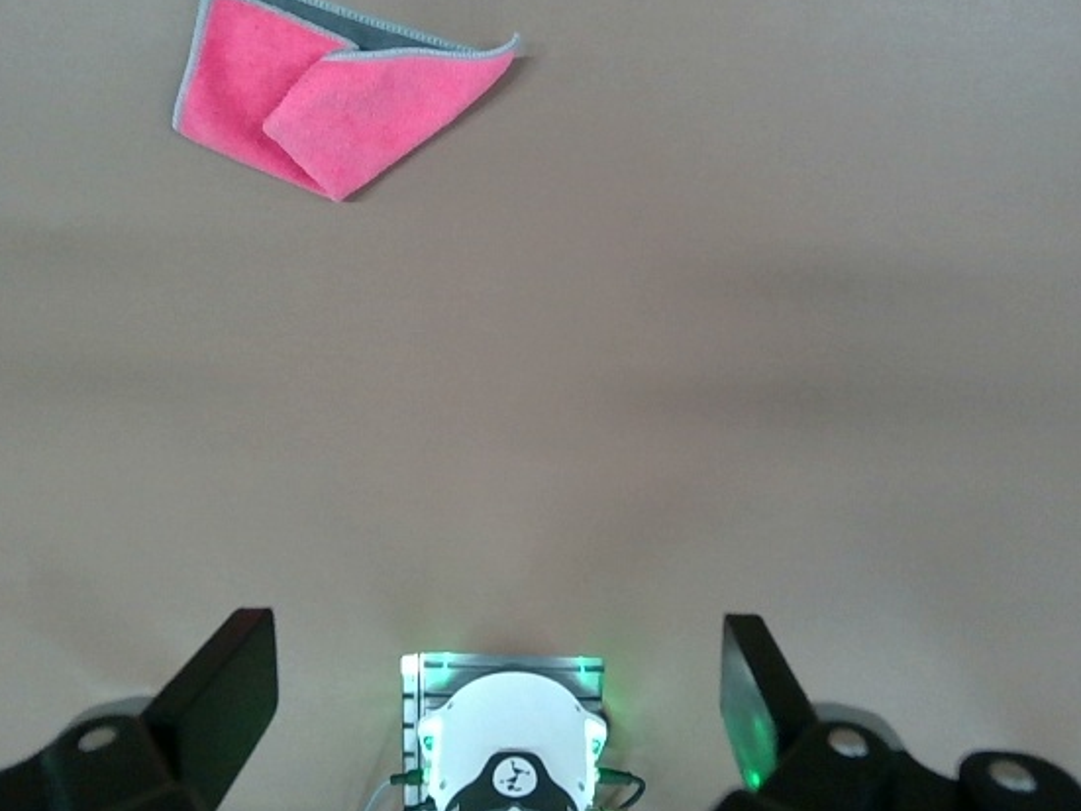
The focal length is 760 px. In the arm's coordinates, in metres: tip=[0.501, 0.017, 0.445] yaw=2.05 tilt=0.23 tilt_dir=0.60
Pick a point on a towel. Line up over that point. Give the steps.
Towel: at (312, 91)
Where the gripper would land: (519, 238)
Error right in the image: about -0.130 m
Error up in the image: about 0.110 m
Image right, in the arm's axes = (cos(yaw), sin(yaw)) = (cos(2.05), sin(2.05)) = (-0.461, 0.887)
Image up, in the arm's axes = (-sin(yaw), cos(yaw)) = (-0.887, -0.461)
Move = error right * image right + error up * image up = -0.130 * (-0.461, 0.887) + 0.110 * (-0.887, -0.461) = (-0.038, -0.166) m
Target = tip + move = (0.501, 0.017) + (-0.038, -0.166) = (0.463, -0.149) m
Length of the move = sqrt((-0.038)^2 + (-0.166)^2) = 0.170 m
Already lined up (within 0.02 m)? 0.170 >= 0.02, so no
